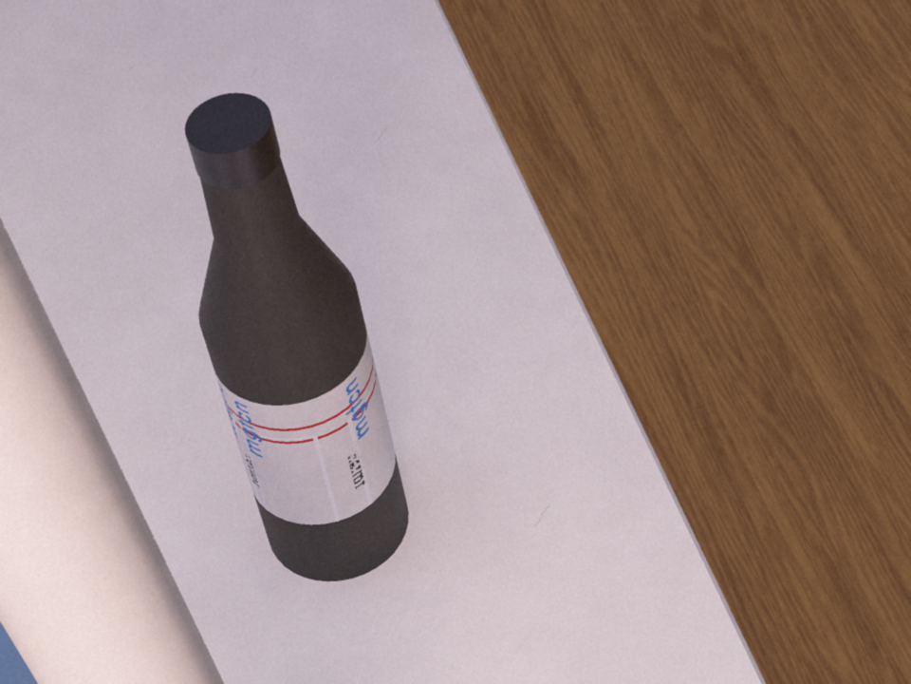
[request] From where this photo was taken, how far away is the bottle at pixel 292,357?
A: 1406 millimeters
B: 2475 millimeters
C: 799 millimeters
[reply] C
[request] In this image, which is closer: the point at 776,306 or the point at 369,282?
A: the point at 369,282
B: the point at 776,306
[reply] A
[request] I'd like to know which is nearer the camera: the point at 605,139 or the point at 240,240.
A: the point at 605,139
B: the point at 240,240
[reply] B
